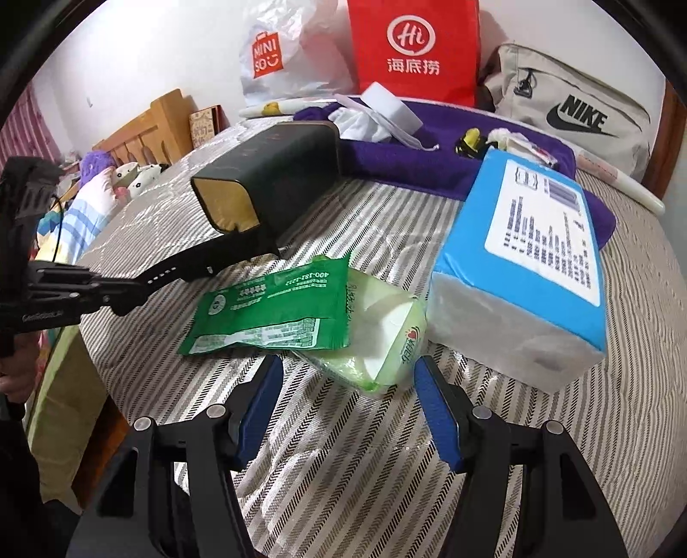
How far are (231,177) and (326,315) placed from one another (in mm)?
121

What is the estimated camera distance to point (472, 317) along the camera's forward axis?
10.4 centimetres

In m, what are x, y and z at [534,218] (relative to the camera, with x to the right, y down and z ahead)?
(0.098, -0.039, 0.111)

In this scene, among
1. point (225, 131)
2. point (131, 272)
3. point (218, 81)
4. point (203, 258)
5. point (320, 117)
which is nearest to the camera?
point (203, 258)

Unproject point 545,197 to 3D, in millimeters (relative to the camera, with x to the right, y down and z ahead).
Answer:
(122, -58, 122)

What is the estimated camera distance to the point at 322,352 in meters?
0.120

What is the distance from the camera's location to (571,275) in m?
0.087

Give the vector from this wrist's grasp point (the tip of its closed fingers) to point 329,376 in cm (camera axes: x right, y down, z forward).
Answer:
(-1.2, 0.9, 0.8)

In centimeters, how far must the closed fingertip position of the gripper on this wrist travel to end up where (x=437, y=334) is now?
4.7

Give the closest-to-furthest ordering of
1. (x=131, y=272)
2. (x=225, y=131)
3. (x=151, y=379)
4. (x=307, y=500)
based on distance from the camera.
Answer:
1. (x=307, y=500)
2. (x=151, y=379)
3. (x=131, y=272)
4. (x=225, y=131)

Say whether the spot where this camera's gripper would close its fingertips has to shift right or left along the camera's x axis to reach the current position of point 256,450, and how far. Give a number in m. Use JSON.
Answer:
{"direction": "left", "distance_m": 0.032}

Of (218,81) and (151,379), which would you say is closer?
(151,379)

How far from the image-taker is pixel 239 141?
1.272 feet

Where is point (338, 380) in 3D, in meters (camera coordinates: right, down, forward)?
(-0.005, 0.047, 0.134)

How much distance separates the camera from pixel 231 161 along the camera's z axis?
0.578 ft

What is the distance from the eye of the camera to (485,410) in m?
0.073

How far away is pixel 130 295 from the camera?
154 millimetres

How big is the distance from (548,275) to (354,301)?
92 mm

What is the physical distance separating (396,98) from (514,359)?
10.46 inches

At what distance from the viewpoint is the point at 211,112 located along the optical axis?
0.647m

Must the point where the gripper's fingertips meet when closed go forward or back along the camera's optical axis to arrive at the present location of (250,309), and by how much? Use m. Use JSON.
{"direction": "forward", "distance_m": 0.020}

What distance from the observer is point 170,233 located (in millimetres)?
239

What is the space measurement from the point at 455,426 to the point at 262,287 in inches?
5.09

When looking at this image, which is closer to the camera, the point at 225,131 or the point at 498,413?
the point at 498,413

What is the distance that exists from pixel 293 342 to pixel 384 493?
8.7 cm

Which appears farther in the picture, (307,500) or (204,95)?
(204,95)

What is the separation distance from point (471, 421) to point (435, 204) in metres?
0.193
